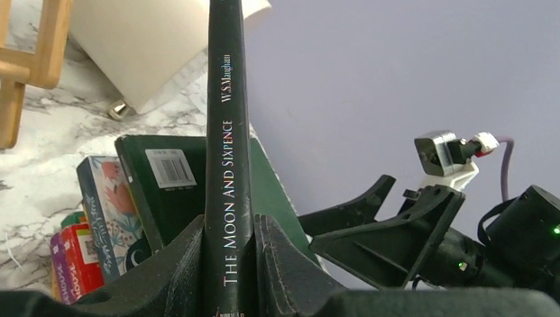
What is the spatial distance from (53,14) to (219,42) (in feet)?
0.824

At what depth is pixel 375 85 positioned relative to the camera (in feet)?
2.609

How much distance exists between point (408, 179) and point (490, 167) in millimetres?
137

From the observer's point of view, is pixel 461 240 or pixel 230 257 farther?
pixel 461 240

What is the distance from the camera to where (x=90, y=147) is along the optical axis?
1.574ft

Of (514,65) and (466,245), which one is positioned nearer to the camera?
(466,245)

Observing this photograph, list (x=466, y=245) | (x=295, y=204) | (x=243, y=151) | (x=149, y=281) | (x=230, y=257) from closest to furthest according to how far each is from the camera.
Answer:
1. (x=149, y=281)
2. (x=230, y=257)
3. (x=243, y=151)
4. (x=466, y=245)
5. (x=295, y=204)

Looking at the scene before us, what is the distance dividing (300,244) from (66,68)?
1.366ft

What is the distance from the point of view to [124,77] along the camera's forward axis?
0.489 meters

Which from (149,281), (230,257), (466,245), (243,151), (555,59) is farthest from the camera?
(555,59)

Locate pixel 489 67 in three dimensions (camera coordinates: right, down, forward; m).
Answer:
(0.359, -0.157, 0.703)

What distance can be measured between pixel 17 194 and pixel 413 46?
68.9cm

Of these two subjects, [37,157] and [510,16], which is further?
[510,16]

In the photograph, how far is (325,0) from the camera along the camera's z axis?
840mm

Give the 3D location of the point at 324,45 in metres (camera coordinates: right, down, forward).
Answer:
(0.092, -0.238, 0.844)

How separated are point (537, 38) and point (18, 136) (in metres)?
0.770

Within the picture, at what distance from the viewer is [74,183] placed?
1.416 ft

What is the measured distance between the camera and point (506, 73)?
0.690 metres

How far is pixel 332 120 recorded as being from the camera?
2.751 ft

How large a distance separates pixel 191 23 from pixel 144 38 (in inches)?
2.34

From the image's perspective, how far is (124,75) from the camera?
48.6 cm

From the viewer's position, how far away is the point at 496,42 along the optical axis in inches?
27.39

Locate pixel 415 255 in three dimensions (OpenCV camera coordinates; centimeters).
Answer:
(11.1, 8.0, 32.6)
